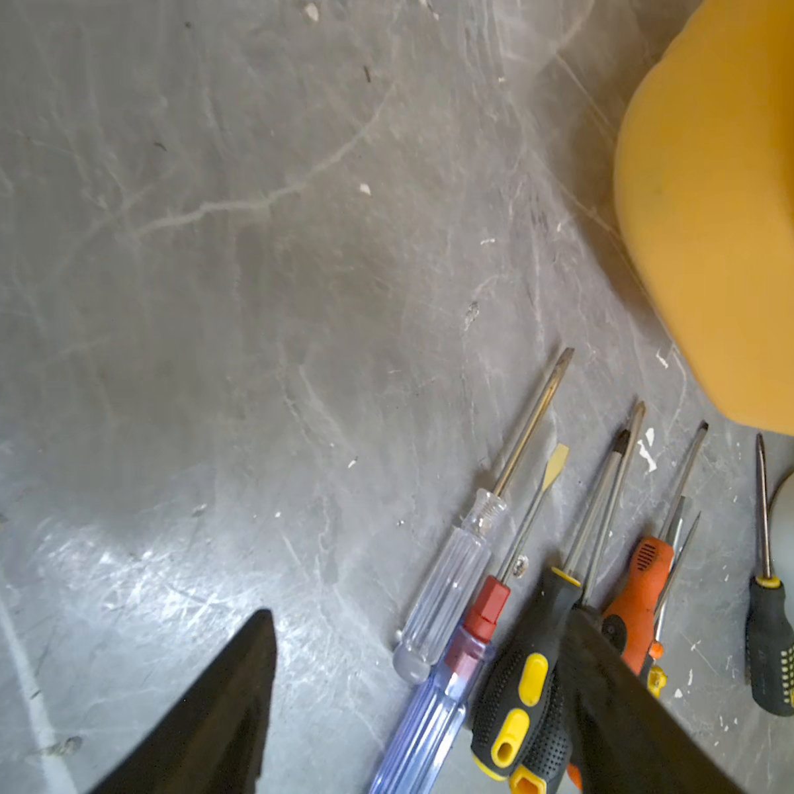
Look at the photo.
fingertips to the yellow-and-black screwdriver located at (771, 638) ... 35.0 cm
